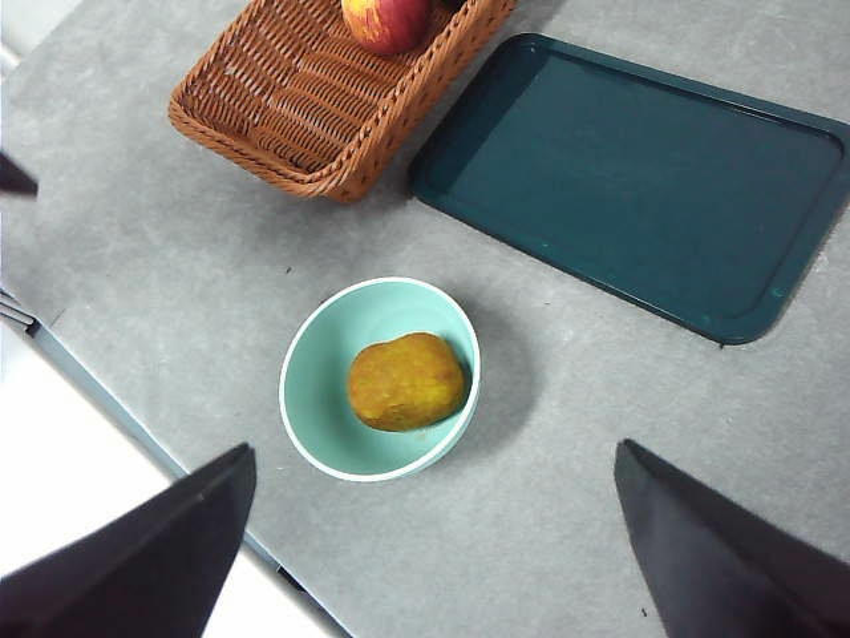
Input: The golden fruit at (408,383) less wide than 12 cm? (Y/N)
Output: Y.
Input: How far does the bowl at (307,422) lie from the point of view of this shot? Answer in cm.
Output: The depth is 36.7 cm.
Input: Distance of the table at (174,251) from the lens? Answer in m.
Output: That's 0.493 m.
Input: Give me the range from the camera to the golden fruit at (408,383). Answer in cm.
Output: Looks like 34.1 cm.
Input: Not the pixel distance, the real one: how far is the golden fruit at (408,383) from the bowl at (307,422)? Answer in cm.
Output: approx 7.3 cm
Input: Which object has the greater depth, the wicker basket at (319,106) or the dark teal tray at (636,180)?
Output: The wicker basket.
